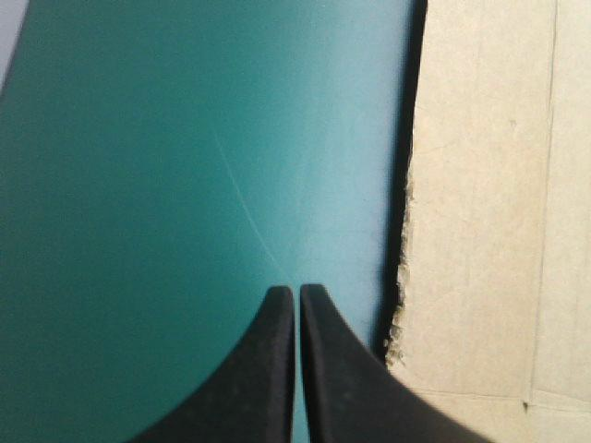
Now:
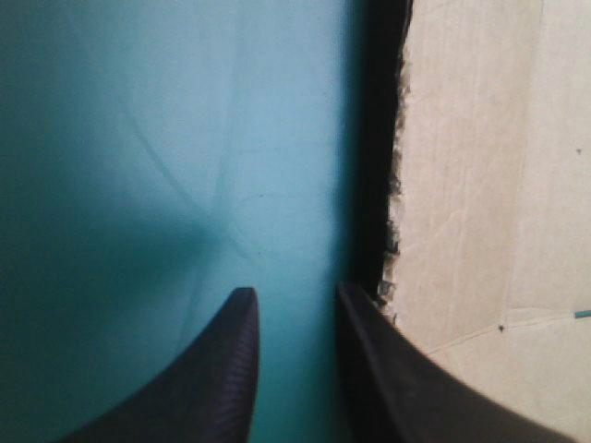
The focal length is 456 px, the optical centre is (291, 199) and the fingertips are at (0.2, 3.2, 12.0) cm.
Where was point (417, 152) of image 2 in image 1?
[419, 238]
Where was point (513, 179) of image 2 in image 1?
[526, 273]
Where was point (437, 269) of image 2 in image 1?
[441, 327]
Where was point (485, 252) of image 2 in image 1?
[495, 327]
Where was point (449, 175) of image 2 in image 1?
[450, 258]
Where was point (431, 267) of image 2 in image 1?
[435, 324]
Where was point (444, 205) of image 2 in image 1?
[447, 279]
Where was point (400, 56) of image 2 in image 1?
[406, 178]
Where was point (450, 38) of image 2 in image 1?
[448, 167]
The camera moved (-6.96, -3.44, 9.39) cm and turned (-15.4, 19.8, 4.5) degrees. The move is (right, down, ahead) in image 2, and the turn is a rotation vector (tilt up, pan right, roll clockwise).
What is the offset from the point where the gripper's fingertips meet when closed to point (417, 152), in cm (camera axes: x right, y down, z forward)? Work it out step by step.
Match in image 1: (419, 238)
Lens distortion: small
With the camera's turn undone = (419, 238) rotated by (15.4, -19.8, -4.5) degrees = (256, 110)
Shift in x = 256 - 417 = -161 px
Pixels from centre = 256 - 291 = -35 px
Depth = (focal length * move right - pixels from centre * move ahead) / shift = (456 * (-6.96) - (-35) * 9.39) / (-161) = (-3173.76 - (-328.65)) / (-161) = -2845.11 / (-161) = 17.7 cm
Right of the camera = (x - centre x) * depth / focal length = (417 - 291) * 17.7 / 456 = 4.9 cm
Down from the camera = (y - centre y) * depth / focal length = (152 - 199) * 17.7 / 456 = -1.8 cm
Offset = (right, down, depth) - fingertips = (4.9, -1.8, 17.7) - (0.2, 3.2, 12.0) = (4.7, -5.0, 5.7) cm
Would the fingertips close on that exact spot? no
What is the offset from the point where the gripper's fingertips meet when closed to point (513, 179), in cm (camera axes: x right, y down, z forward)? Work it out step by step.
Match in image 1: (526, 273)
Lens distortion: small
With the camera's turn undone = (526, 273) rotated by (15.4, -19.8, -4.5) degrees = (350, 136)
Shift in x = 350 - 513 = -163 px
Pixels from centre = 350 - 291 = 59 px
Depth = (focal length * move right - pixels from centre * move ahead) / shift = (456 * (-6.96) - 59 * 9.39) / (-163) = (-3173.76 - 554.01) / (-163) = -3727.77 / (-163) = 22.9 cm
Right of the camera = (x - centre x) * depth / focal length = (513 - 291) * 22.9 / 456 = 11.1 cm
Down from the camera = (y - centre y) * depth / focal length = (179 - 199) * 22.9 / 456 = -1.0 cm
Offset = (right, down, depth) - fingertips = (11.1, -1.0, 22.9) - (0.2, 3.2, 12.0) = (10.9, -4.2, 10.9) cm
Would the fingertips close on that exact spot? no
